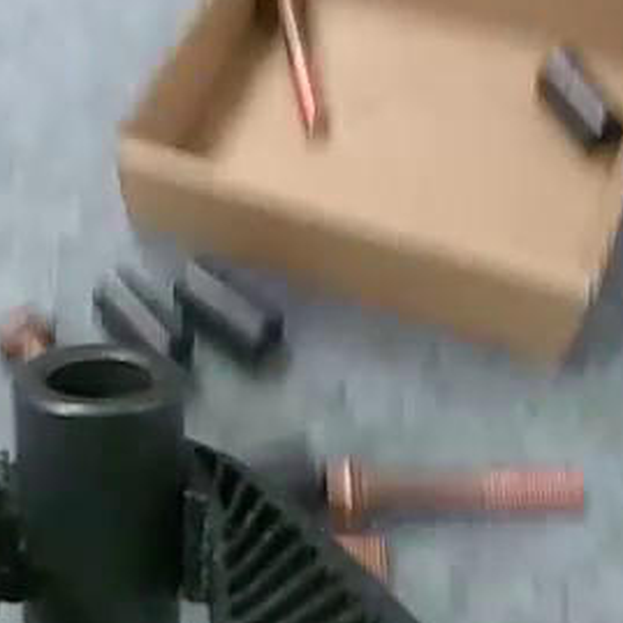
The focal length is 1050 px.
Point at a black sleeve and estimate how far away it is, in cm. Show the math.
Location: (100, 554)
Edges: (15, 517), (184, 517)
Apparent size = 184 - 15 = 169 px
Physical size: about 2.0 cm
Distance = focal length * physical size / apparent size = 1050 * 2.0 / 169 = 12.4 cm
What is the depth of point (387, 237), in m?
0.313
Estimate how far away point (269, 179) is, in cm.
37.1
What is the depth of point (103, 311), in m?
0.341
